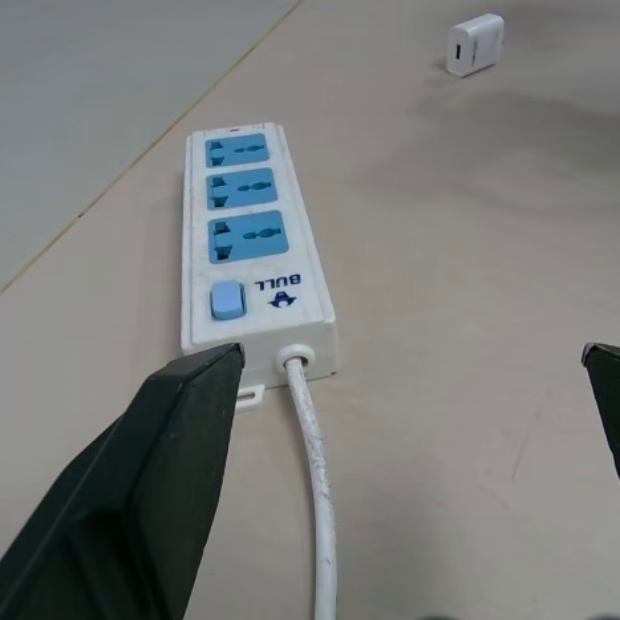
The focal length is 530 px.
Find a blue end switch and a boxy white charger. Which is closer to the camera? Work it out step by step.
Blue end switch: pixel (227, 292), depth ≈ 19.5 cm
Boxy white charger: pixel (475, 40), depth ≈ 39.2 cm
Depths: 19.5 < 39.2
Closer to the camera: blue end switch
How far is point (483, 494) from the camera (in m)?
0.178
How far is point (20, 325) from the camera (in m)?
0.248
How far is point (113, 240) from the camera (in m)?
0.289
